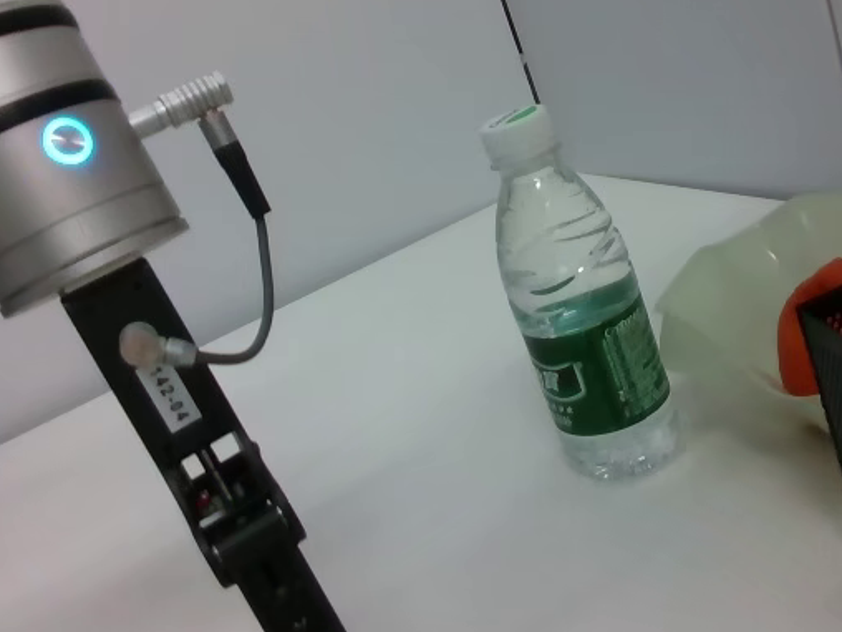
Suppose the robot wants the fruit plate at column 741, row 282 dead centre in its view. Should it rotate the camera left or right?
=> right
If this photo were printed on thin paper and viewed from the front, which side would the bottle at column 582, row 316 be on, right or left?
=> right
